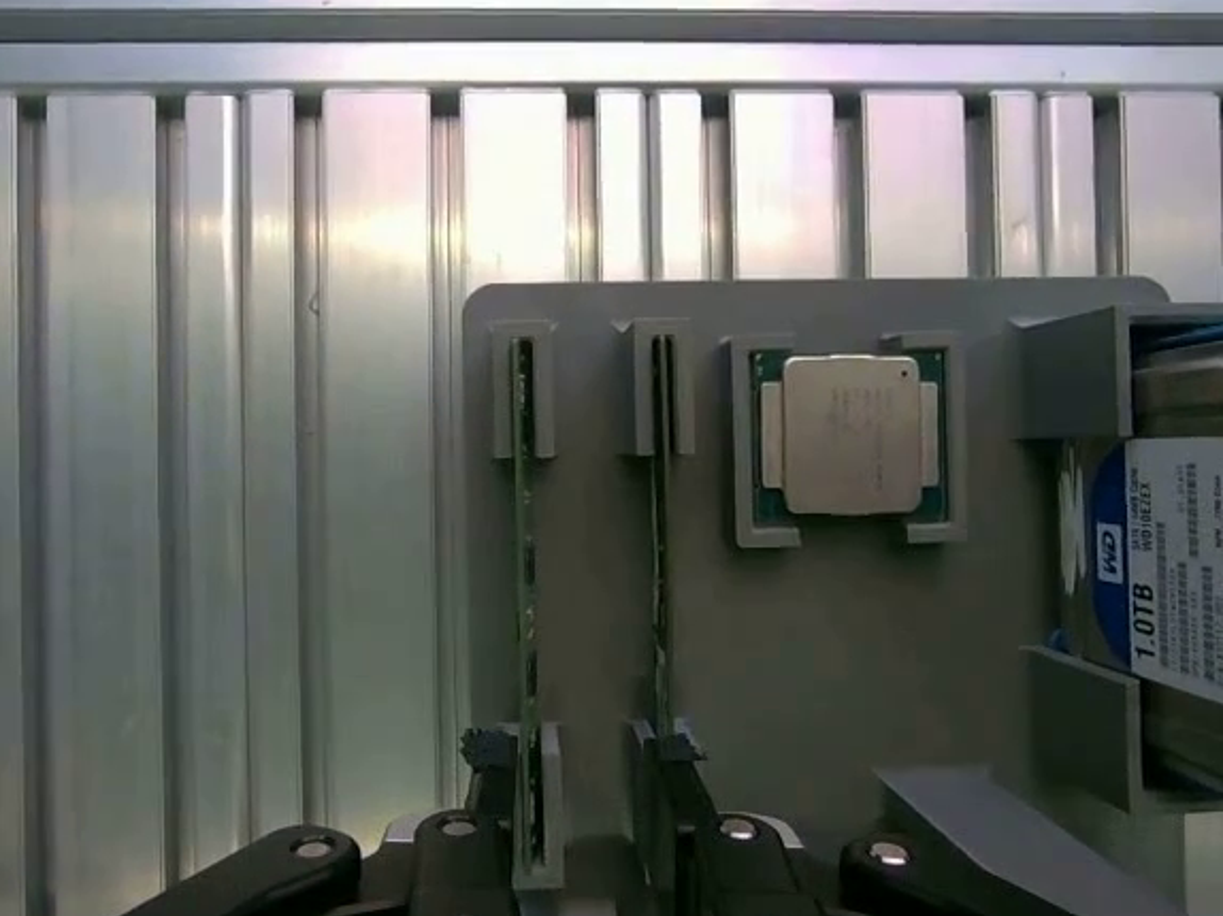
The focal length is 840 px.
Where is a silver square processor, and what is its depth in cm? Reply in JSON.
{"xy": [851, 416], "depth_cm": 22.6}
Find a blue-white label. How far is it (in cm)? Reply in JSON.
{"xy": [1153, 531], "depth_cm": 20.1}
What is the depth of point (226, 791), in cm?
24.0
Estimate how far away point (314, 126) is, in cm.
24.9
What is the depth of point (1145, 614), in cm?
20.4
